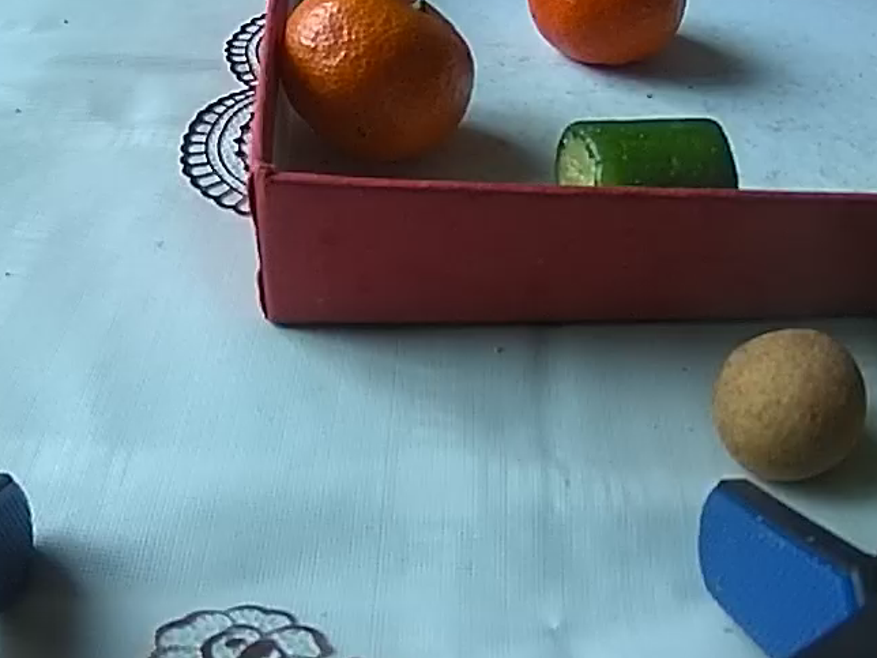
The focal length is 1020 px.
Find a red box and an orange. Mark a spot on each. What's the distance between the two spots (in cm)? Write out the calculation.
Red box: pixel (869, 47), depth ~ 30.1 cm
Orange: pixel (377, 71), depth ~ 21.6 cm
Offset in the image plane ~ 16.4 cm
Depth offset = 30.1 - 21.6 = 8.5 cm
Straight-line distance = sqrt(offset in the image plane**2 + depth offset**2) = sqrt(16.4**2 + 8.5**2) = 18.5 cm
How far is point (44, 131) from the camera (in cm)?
25.3
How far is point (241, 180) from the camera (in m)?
0.237
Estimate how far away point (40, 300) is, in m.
0.199
